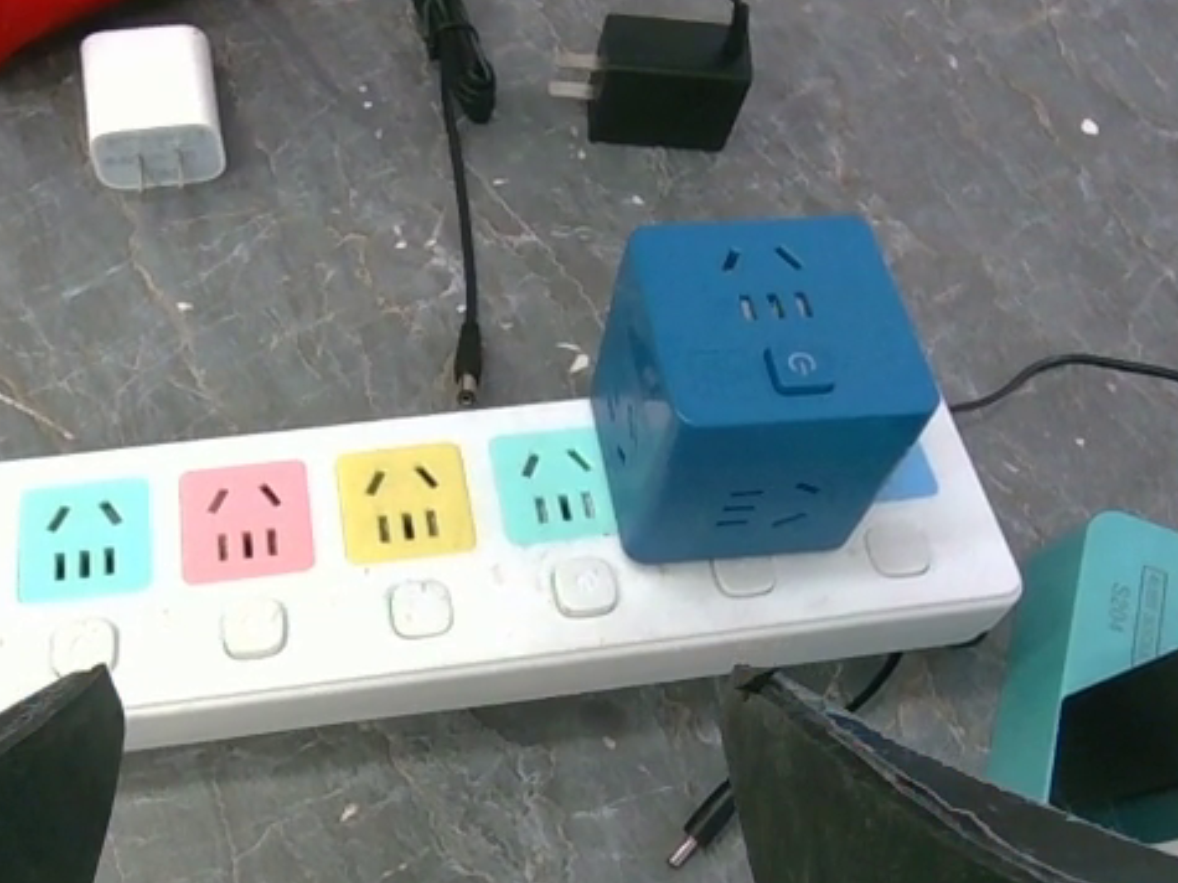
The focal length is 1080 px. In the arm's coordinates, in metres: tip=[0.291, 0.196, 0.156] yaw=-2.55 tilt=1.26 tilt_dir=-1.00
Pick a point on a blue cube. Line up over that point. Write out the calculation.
Blue cube: pixel (762, 393)
Going straight down, the gripper lands at: (380, 837)
Error right in the picture ≈ 0.075 m
Error up in the picture ≈ 0.079 m
Picture right, in the arm's axes = (cos(yaw), sin(yaw)) = (cos(-2.55), sin(-2.55)) = (-0.830, -0.558)
Picture up, in the arm's axes = (-sin(yaw), cos(yaw)) = (0.558, -0.830)
Move = error right × picture right + error up × picture up = 0.075 × (-0.830, -0.558) + 0.079 × (0.558, -0.830) = (-0.018, -0.107) m
Target = tip + move = (0.291, 0.196) + (-0.018, -0.107) = (0.273, 0.089) m
Length of the move = √((-0.018)² + (-0.107)²) = 0.109 m
Lined up before moving (within 0.02 m)? 0.109 ≥ 0.02, so no
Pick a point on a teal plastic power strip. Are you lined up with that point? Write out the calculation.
Teal plastic power strip: pixel (1119, 586)
Going straight down, the gripper lands at: (380, 837)
Error right in the picture ≈ 0.202 m
Error up in the picture ≈ 0.066 m
Picture right, in the arm's axes = (cos(yaw), sin(yaw)) = (cos(-2.55), sin(-2.55)) = (-0.830, -0.558)
Picture up, in the arm's axes = (-sin(yaw), cos(yaw)) = (0.558, -0.830)
Move = error right × picture right + error up × picture up = 0.202 × (-0.830, -0.558) + 0.066 × (0.558, -0.830) = (-0.131, -0.167) m
Target = tip + move = (0.291, 0.196) + (-0.131, -0.167) = (0.160, 0.029) m
Length of the move = √((-0.131)² + (-0.167)²) = 0.212 m
Lined up (within 0.02 m)? 0.212 ≥ 0.02, so no
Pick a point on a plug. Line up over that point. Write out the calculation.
Plug: pixel (665, 73)
Going straight down, the gripper lands at: (380, 837)
Error right in the picture ≈ 0.086 m
Error up in the picture ≈ 0.240 m
Picture right, in the arm's axes = (cos(yaw), sin(yaw)) = (cos(-2.55), sin(-2.55)) = (-0.830, -0.558)
Picture up, in the arm's axes = (-sin(yaw), cos(yaw)) = (0.558, -0.830)
Move = error right × picture right + error up × picture up = 0.086 × (-0.830, -0.558) + 0.240 × (0.558, -0.830) = (0.063, -0.247) m
Target = tip + move = (0.291, 0.196) + (0.063, -0.247) = (0.354, -0.051) m
Length of the move = √(0.063² + (-0.247)²) = 0.255 m
Lined up before moving (within 0.02 m)? 0.255 ≥ 0.02, so no
